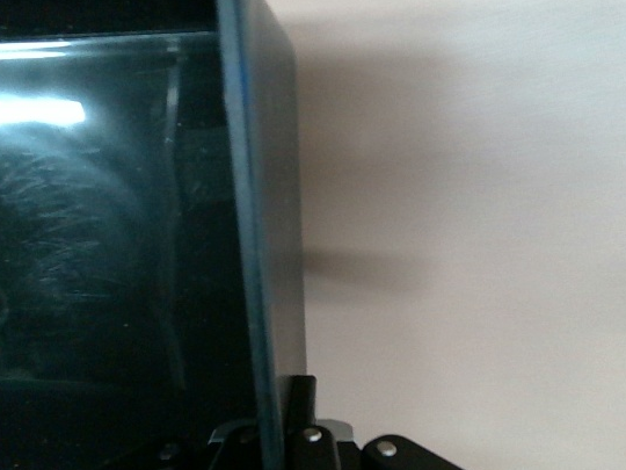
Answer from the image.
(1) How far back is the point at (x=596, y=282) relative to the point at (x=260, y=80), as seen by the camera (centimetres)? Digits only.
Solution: 12.7
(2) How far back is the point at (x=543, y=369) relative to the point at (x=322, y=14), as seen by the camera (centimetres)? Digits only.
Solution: 3.3
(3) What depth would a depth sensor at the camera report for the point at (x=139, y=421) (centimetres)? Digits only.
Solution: 22.1
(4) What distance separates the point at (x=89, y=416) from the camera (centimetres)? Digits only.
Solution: 22.2
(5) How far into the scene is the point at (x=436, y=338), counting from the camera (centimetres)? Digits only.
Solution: 24.5
